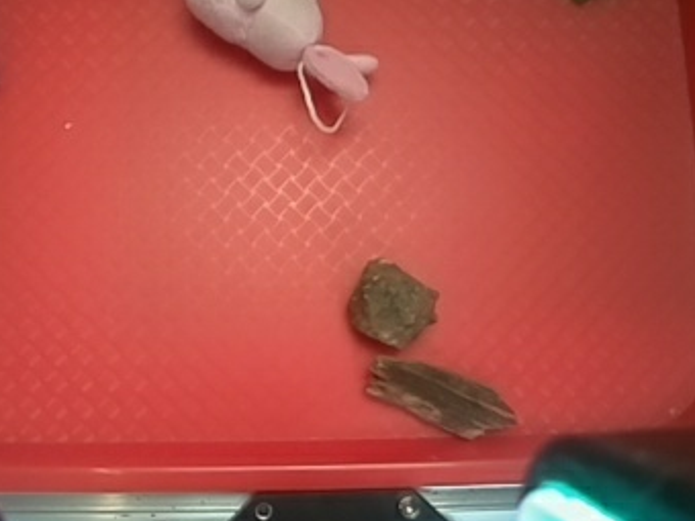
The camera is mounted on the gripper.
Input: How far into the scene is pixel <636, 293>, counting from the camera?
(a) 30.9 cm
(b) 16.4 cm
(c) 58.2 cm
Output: a
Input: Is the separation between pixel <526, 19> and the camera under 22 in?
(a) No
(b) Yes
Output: b
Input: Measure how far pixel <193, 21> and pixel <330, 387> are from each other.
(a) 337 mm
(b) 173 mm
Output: b
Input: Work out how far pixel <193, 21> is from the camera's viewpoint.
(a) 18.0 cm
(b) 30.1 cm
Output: b
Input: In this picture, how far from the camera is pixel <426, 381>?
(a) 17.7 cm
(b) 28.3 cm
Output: b
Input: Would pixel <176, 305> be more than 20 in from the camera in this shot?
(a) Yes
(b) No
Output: b
